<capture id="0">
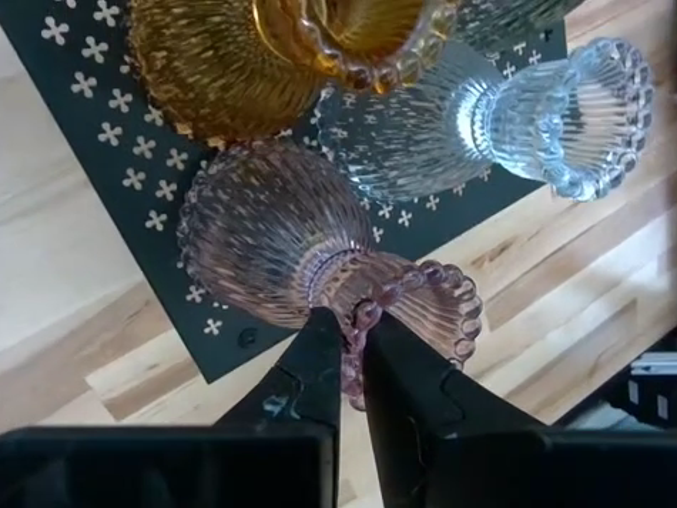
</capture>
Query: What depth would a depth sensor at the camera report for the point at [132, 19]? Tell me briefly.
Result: About 13.8 cm from the camera.
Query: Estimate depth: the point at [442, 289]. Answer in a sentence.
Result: The depth is 10.9 cm.
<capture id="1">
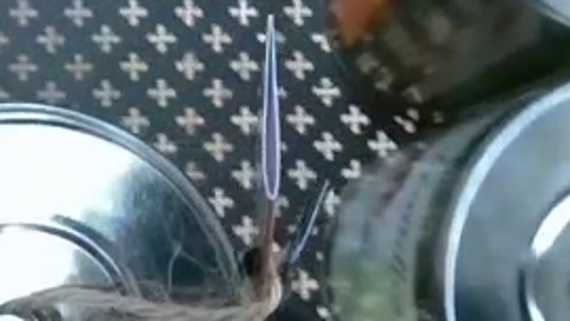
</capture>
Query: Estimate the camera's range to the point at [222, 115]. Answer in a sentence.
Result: It's 19.7 cm away.
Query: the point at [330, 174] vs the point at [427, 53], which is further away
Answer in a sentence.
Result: The point at [330, 174] lies farther out.
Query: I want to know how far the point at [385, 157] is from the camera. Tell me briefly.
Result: Estimated at 19.5 cm.
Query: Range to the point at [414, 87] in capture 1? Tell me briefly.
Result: Roughly 18.3 cm from the viewpoint.
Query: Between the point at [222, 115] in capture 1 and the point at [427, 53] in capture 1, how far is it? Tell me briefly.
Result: Roughly 6.1 cm in a straight line.
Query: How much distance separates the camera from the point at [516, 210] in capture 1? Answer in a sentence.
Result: The depth is 11.4 cm.
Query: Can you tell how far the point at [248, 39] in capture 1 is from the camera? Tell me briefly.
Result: 20.1 cm or so.
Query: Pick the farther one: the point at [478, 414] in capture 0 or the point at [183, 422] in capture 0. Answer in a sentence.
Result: The point at [183, 422] in capture 0 is further.
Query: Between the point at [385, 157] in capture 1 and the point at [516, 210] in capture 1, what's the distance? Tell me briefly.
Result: 8.2 cm or so.
